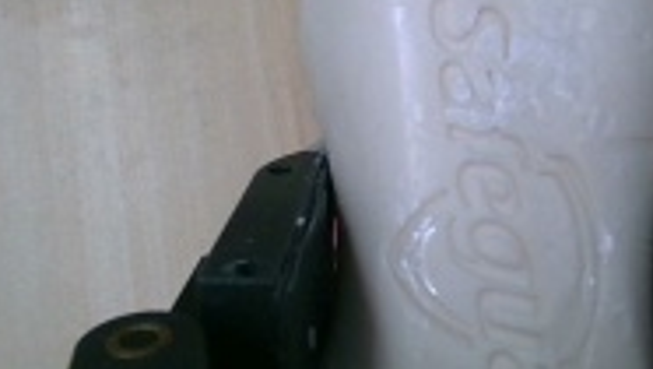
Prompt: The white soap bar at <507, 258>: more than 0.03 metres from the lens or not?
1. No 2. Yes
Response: 2

